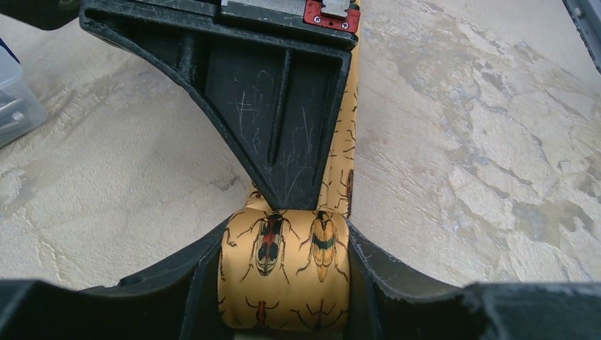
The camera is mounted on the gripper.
**Give me the direct distance from the point at (177, 185) to the point at (480, 69).
(1) 0.391 metres
(2) 0.248 metres**
2

**Estimate the distance from the camera to the point at (515, 37).
(1) 0.486 metres
(2) 0.829 metres
(3) 0.167 metres
(4) 0.284 metres**
4

**What's nearer the camera in this picture, the point at (281, 24) or the point at (369, 227)?
(1) the point at (369, 227)
(2) the point at (281, 24)**
2

**What is the depth separation between the point at (177, 185) and the point at (480, 69), the farther of the two?
(1) 0.086 metres
(2) 0.048 metres**
1

**What is the depth separation between the point at (371, 321) and the point at (563, 245), the farther of the two?
(1) 0.192 metres
(2) 0.094 metres**
2

**The point at (369, 227) from the point at (515, 37), distance?
(1) 0.044 metres
(2) 0.258 metres
(3) 0.080 metres
(4) 0.144 metres**
2

